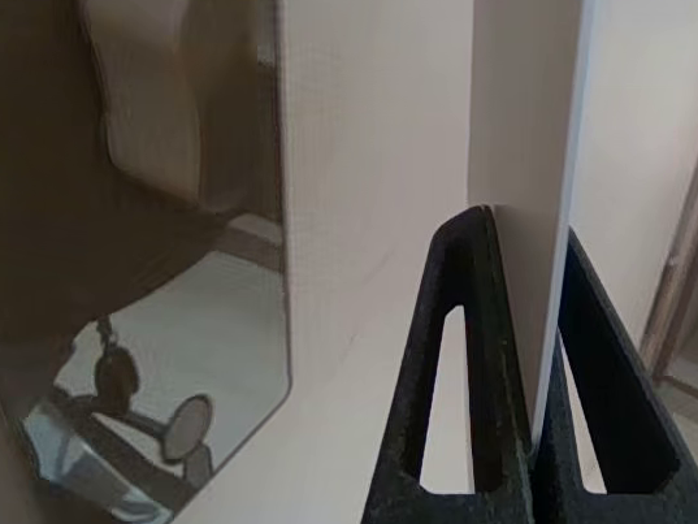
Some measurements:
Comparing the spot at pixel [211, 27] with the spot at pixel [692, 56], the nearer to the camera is the spot at pixel [211, 27].
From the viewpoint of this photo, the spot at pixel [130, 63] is twelve centimetres away.
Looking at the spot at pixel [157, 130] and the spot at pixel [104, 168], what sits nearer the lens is the spot at pixel [157, 130].
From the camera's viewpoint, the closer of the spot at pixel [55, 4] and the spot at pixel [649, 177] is the spot at pixel [55, 4].
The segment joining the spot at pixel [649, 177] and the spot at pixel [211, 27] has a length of seventy-two centimetres.
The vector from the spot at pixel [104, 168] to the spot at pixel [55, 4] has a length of three centimetres.
